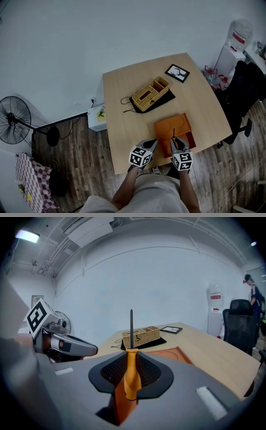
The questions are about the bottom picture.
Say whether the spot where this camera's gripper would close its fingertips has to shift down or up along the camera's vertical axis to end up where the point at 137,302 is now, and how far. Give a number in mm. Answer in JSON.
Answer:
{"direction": "up", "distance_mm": 340}

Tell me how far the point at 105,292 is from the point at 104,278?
0.27 metres

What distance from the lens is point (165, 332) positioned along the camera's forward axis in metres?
0.59

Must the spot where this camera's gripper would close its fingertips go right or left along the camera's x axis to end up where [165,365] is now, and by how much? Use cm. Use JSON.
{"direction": "right", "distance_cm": 4.3}

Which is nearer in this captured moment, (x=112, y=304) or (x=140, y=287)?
(x=140, y=287)

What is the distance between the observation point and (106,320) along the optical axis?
102.0 centimetres

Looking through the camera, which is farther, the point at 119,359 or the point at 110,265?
the point at 110,265

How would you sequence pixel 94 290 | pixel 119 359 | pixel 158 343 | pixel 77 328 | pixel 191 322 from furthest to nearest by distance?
pixel 77 328, pixel 94 290, pixel 191 322, pixel 158 343, pixel 119 359

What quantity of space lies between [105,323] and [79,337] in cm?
90.3

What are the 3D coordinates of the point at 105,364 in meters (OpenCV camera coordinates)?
(-0.032, 0.050, 0.062)

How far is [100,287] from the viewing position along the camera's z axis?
93.9cm

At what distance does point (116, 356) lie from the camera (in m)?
0.09

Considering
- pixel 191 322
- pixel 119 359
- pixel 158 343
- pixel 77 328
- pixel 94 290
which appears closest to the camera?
pixel 119 359

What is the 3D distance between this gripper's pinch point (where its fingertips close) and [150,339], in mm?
397

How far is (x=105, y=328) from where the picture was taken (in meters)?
1.05

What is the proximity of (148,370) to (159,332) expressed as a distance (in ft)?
1.51

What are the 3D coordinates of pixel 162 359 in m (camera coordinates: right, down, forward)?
(0.041, 0.052, 0.076)

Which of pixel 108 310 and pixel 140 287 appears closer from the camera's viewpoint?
pixel 140 287

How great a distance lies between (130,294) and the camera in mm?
886

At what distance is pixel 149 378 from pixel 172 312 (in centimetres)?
97.3

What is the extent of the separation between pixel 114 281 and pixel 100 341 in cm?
112.0

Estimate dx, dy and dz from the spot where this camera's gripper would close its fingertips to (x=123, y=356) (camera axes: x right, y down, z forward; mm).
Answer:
(-9, 4, -13)

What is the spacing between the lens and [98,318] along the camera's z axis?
1043mm

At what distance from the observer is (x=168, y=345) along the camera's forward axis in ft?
1.25

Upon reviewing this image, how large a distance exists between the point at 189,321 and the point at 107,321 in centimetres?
135.7

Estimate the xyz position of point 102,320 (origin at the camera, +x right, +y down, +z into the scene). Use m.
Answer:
(-0.546, -0.030, 1.034)

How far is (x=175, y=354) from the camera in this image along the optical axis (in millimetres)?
206
